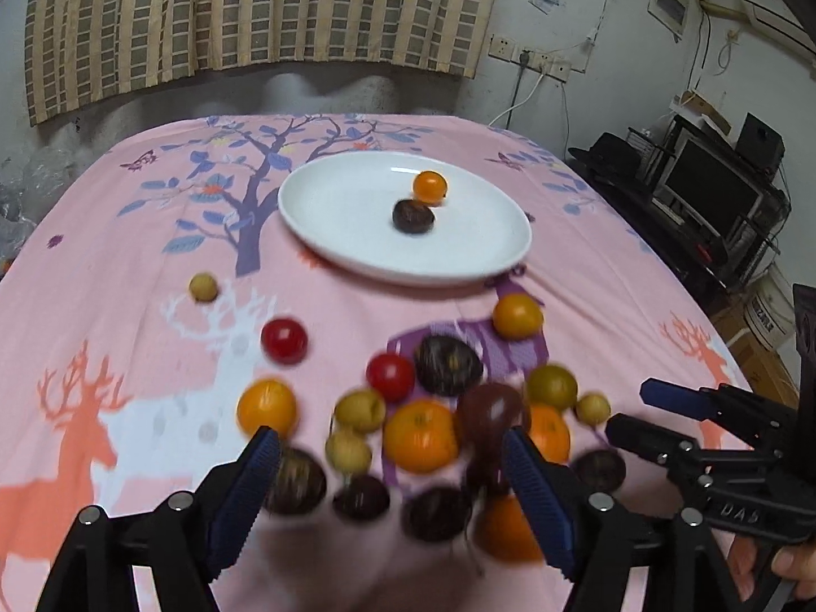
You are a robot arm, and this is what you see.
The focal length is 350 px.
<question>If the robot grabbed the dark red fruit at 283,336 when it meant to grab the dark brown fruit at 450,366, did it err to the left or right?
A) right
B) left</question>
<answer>B) left</answer>
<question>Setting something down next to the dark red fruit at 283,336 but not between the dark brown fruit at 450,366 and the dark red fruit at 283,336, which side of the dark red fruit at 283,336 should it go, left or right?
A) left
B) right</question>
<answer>A) left</answer>
